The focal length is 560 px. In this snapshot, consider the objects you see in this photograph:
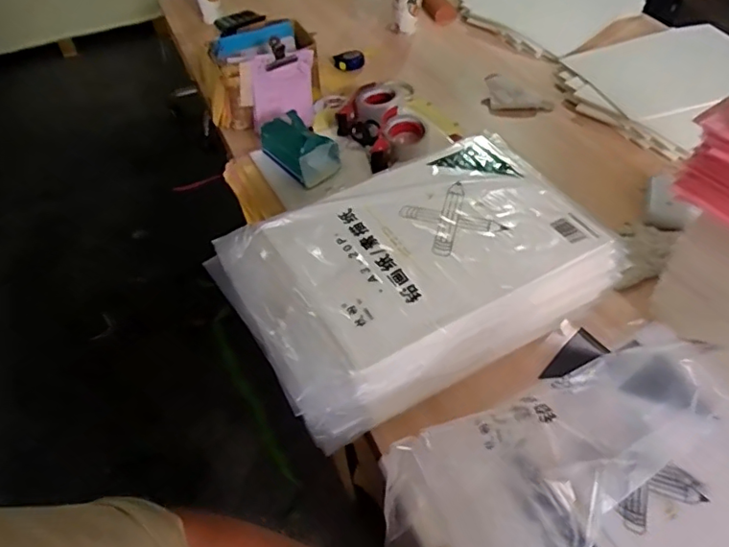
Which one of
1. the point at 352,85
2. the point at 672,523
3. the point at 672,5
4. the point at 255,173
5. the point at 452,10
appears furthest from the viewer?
the point at 672,5

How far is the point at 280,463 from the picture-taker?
1.453 m

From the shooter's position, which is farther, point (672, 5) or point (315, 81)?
point (672, 5)

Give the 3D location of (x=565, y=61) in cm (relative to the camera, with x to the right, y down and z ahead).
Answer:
(47.5, -50.3, 133.9)

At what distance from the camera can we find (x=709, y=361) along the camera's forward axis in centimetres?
67.6

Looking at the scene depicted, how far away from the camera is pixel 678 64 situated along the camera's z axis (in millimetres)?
1216

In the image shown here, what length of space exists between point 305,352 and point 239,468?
947mm

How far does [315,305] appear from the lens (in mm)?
692

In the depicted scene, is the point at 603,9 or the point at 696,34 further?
the point at 603,9

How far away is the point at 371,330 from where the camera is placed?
68.9 cm

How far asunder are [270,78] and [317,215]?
476 millimetres

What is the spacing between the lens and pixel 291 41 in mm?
1196

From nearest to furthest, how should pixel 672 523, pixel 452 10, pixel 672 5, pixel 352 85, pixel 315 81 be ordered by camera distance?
pixel 672 523, pixel 315 81, pixel 352 85, pixel 452 10, pixel 672 5

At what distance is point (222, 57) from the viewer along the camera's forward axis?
1113mm

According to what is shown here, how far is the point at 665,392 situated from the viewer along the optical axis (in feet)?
2.247

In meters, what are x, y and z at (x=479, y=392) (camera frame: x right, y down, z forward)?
(0.164, 0.171, 0.808)

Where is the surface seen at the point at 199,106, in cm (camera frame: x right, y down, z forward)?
(-67.1, -67.7, 222.5)

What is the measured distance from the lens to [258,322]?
2.319 feet

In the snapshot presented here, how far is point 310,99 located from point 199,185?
38.69 inches

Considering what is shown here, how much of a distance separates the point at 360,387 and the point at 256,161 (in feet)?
1.911

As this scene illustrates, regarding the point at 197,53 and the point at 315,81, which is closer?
the point at 315,81

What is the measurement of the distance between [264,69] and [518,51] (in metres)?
0.641

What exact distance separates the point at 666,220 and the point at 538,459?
0.534m
